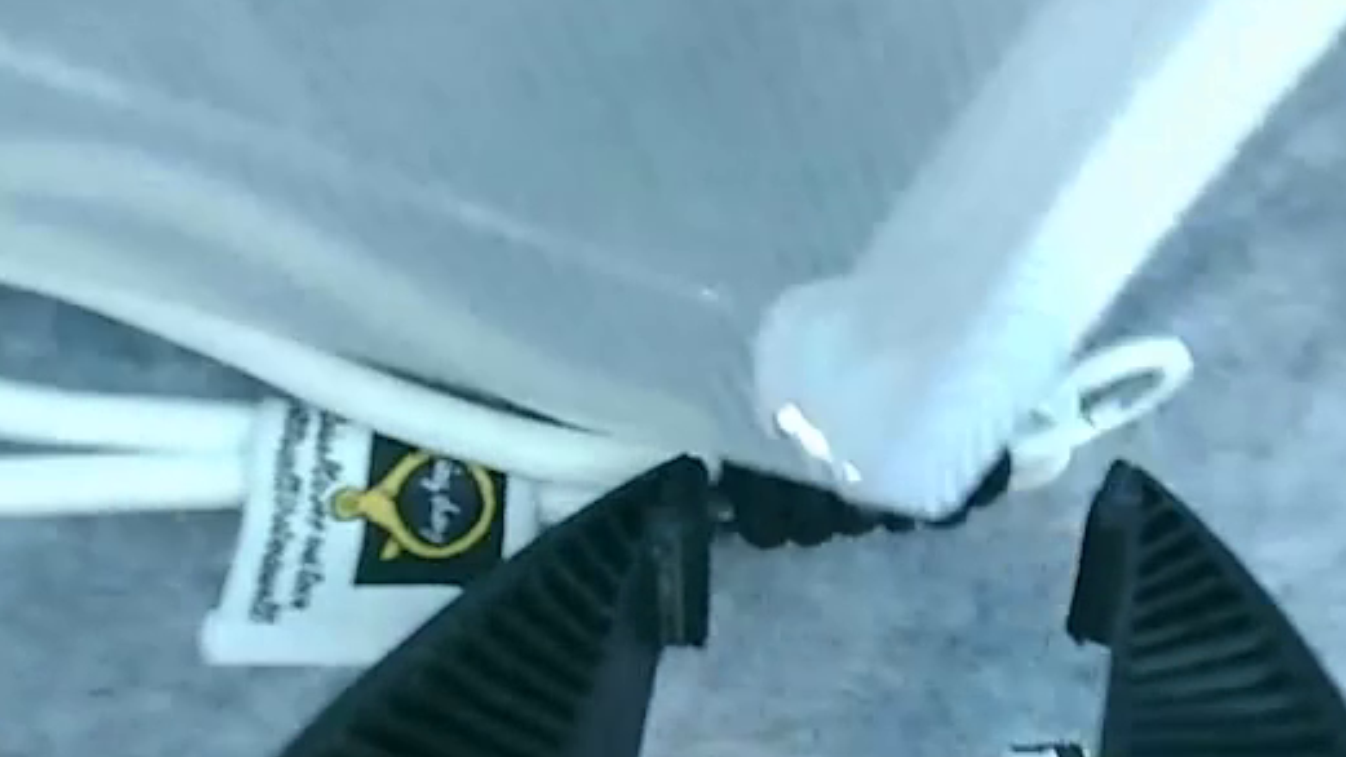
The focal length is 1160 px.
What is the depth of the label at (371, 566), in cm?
13.4
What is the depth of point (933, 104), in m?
0.113
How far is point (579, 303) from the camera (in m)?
0.123
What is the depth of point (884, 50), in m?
0.109
